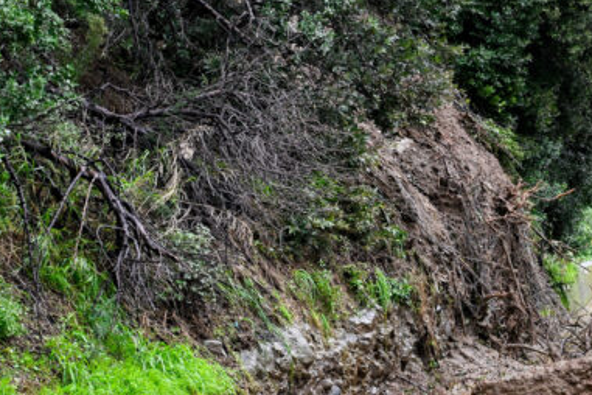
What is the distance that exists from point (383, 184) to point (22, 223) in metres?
6.54

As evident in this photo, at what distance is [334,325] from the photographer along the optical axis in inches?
416

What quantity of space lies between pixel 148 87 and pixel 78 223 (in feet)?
6.21

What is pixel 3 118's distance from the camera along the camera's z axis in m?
5.83

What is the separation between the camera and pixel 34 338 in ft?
23.3

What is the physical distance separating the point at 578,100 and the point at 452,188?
607 centimetres

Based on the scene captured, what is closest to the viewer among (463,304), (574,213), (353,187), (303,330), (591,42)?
(303,330)

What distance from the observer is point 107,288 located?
321 inches

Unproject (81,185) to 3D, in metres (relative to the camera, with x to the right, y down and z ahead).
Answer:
(-1.78, -0.09, 8.61)

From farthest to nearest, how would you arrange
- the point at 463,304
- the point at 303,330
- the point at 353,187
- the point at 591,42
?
the point at 591,42, the point at 463,304, the point at 353,187, the point at 303,330

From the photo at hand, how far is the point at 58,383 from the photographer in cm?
678

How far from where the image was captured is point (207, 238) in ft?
28.1

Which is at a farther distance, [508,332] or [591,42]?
[591,42]

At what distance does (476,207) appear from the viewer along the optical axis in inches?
608

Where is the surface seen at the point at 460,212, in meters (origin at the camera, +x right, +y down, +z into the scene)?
(2.49, 0.22, 15.23)

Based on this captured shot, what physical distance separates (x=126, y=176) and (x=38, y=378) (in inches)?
109

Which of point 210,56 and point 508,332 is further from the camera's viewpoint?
point 508,332

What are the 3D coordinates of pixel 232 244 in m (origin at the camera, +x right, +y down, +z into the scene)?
(-0.59, 0.45, 9.59)

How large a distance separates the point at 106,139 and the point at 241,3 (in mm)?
2558

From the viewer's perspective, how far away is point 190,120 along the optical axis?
9809 millimetres

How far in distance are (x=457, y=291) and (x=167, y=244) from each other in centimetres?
683

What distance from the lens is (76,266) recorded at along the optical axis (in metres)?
8.02

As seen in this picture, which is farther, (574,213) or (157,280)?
(574,213)
